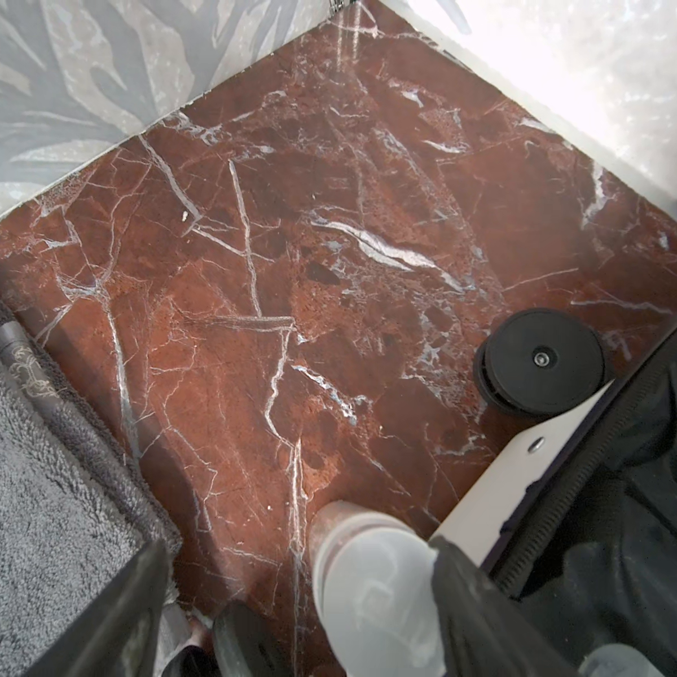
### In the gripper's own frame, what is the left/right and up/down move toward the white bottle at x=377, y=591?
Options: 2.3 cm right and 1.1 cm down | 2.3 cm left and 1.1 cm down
2.3 cm right and 1.1 cm down

